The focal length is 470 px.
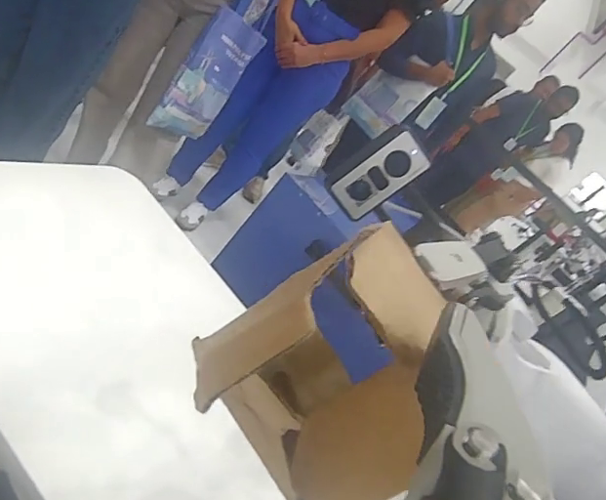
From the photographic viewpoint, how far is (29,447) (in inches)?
13.79

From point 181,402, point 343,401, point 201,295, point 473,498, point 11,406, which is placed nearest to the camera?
point 473,498

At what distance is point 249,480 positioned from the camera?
49.5 cm

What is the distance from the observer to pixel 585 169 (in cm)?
623.9

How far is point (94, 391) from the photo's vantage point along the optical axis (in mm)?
436

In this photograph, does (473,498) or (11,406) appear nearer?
(473,498)

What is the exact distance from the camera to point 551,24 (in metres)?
6.502

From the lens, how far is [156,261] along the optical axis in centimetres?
66.4

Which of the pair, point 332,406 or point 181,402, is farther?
point 181,402

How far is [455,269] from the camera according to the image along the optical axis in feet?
0.772

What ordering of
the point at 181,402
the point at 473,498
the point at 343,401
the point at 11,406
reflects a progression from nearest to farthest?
the point at 473,498
the point at 343,401
the point at 11,406
the point at 181,402

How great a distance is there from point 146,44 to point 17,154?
464mm

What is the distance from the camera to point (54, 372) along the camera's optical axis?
419 mm

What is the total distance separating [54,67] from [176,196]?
3.912 feet

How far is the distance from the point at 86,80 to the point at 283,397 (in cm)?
120.3

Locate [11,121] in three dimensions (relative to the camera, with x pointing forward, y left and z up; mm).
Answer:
(1123, 755, 342)

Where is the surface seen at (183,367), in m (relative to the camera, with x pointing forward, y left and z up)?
(0.550, 0.144, -0.144)

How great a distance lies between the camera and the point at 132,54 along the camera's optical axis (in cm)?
123.5

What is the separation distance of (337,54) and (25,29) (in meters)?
1.027

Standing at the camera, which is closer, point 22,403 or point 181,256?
point 22,403

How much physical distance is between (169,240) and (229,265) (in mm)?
207

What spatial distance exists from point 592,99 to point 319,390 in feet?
24.096

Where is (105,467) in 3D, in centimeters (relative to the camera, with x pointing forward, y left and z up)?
(38.8, 17.7, -19.8)
